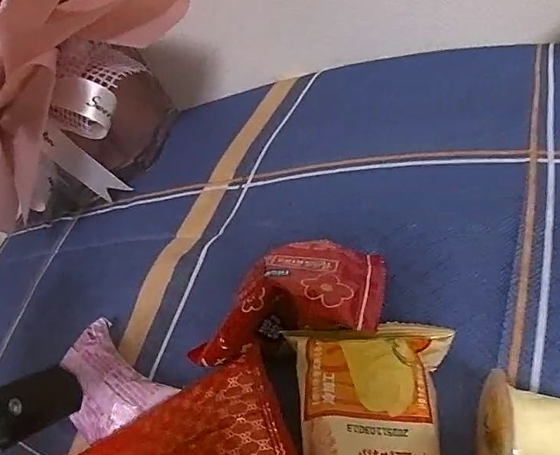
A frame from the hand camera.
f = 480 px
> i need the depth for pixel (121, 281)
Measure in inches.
13.4
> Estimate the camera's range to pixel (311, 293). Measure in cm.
18.1
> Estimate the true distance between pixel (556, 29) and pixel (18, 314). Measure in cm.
52.7
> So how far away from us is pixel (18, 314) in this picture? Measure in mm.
413
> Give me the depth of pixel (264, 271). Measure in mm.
197
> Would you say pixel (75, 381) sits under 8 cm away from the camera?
No.
